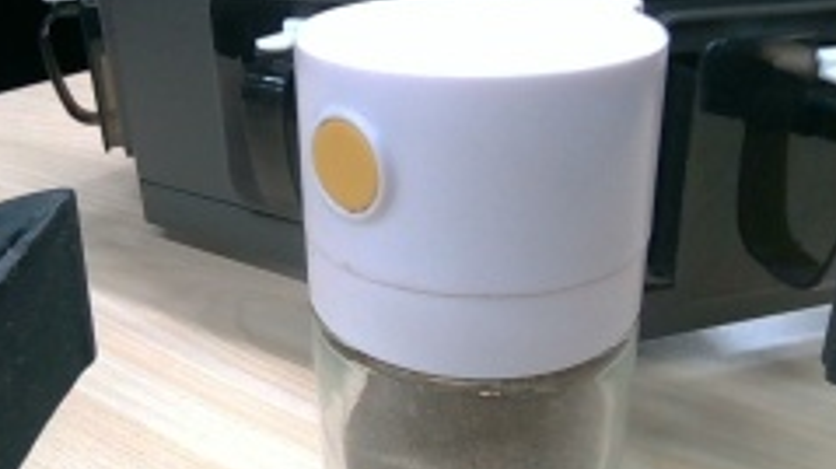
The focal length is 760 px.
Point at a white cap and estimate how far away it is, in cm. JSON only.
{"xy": [480, 99], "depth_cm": 10.8}
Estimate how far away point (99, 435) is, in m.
0.253
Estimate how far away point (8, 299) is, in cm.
7.5
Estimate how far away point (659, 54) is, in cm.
12.0
